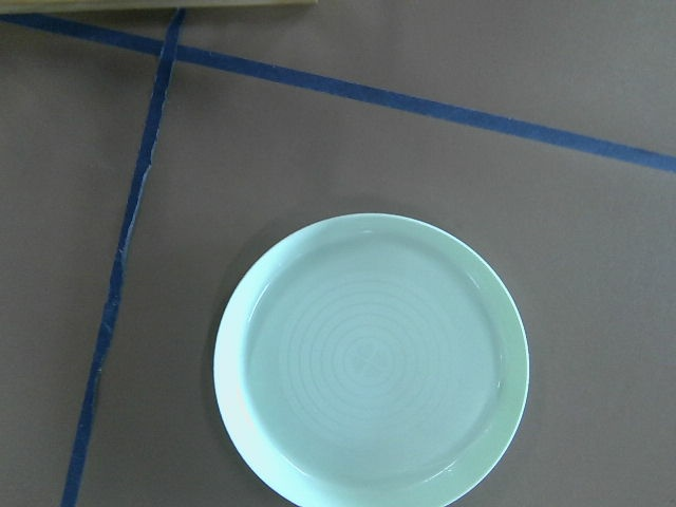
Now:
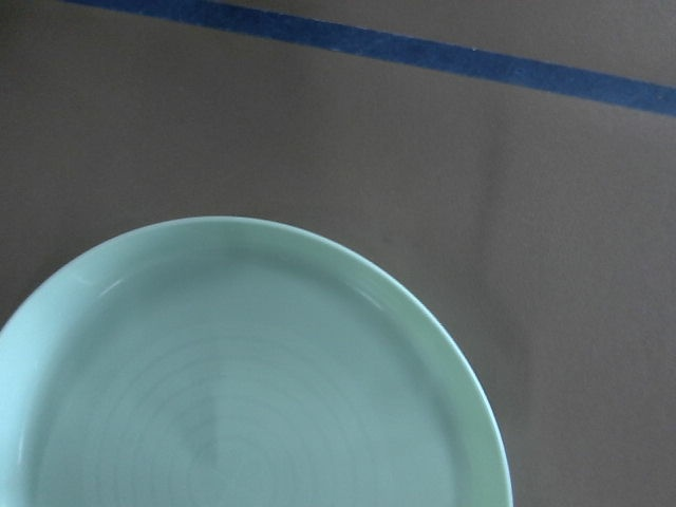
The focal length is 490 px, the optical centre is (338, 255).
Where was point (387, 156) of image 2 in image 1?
[458, 178]
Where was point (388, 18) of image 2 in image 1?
[460, 98]
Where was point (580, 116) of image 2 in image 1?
[567, 158]
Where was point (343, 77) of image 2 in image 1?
[434, 132]
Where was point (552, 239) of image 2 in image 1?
[550, 226]
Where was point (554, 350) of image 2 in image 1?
[549, 288]
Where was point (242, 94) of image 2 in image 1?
[374, 140]
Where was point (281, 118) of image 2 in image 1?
[397, 155]
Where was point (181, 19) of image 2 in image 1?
[336, 93]
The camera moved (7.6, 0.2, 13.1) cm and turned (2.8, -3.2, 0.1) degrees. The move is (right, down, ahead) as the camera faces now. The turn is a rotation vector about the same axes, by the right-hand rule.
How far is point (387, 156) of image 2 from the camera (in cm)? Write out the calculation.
Match in image 1: (458, 178)
Lens distortion: small
Without the rotation = (458, 178) rotated by (-2.8, 3.2, -0.1) degrees = (486, 201)
Shift in x = 486 - 387 = 99 px
Pixels from centre = 486 - 338 = 148 px
Depth = (focal length * move right - pixels from centre * move ahead) / shift = (490 * 7.6 - 148 * 13.1) / 99 = (3724 - 1938.8) / 99 = 1785.2 / 99 = 18.0 cm
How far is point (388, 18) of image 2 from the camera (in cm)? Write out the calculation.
Match in image 1: (460, 98)
Lens distortion: small
Without the rotation = (460, 98) rotated by (-2.8, 3.2, -0.1) degrees = (487, 122)
Shift in y = 122 - 18 = 104 px
Pixels from centre = 122 - 255 = -133 px
Depth = (focal length * move down - pixels from centre * move ahead) / shift = (490 * 0.2 - (-133) * 13.1) / 104 = (98 - (-1742.3)) / 104 = 1840.3 / 104 = 17.7 cm
